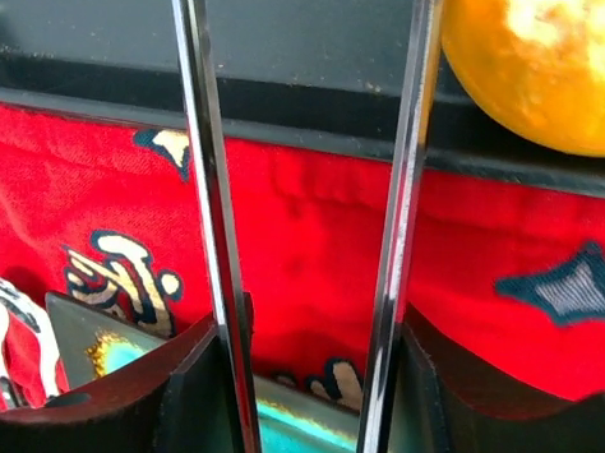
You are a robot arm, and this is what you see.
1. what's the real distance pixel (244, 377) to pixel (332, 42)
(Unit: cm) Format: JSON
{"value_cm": 10.3}
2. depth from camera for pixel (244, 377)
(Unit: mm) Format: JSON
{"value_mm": 115}
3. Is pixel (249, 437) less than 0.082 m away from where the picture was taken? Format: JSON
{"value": false}
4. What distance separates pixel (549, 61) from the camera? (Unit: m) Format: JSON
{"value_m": 0.102}
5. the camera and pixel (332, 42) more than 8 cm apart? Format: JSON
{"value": true}
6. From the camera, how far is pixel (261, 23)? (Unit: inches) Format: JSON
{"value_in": 6.5}
